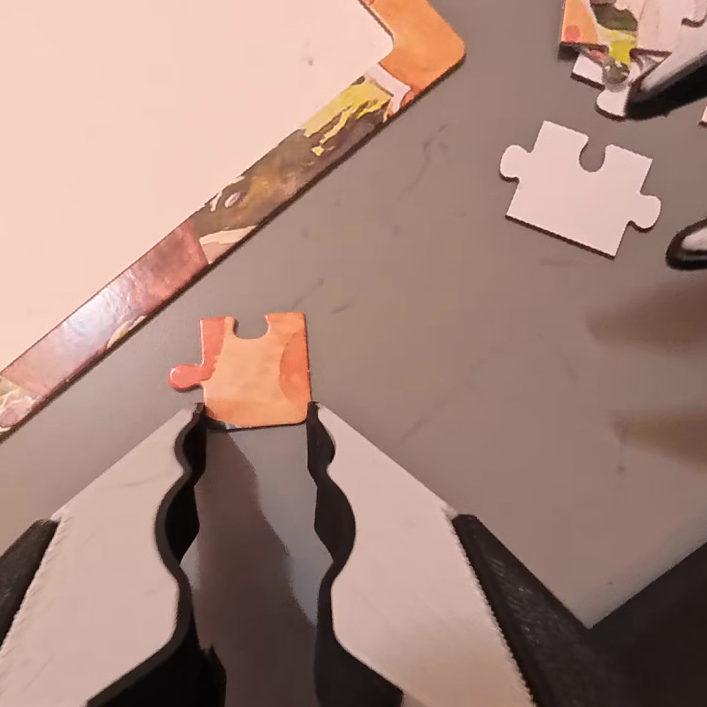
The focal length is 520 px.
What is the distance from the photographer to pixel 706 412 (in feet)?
0.57

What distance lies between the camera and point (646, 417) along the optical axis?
6.68 inches

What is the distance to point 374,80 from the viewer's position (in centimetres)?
18.4

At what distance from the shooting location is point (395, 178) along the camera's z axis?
17.8 cm

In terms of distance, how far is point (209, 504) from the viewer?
144 millimetres

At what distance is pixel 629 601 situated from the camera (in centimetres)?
15.3

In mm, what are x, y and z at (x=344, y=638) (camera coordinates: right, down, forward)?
(-1, 39, 66)

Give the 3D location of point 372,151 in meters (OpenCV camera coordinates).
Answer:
(0.003, -0.059, 0.180)

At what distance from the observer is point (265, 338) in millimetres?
159

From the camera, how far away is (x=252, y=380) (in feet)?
0.51

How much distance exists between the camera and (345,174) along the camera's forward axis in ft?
0.58

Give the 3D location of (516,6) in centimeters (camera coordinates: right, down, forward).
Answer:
(4.5, -10.2, 19.9)
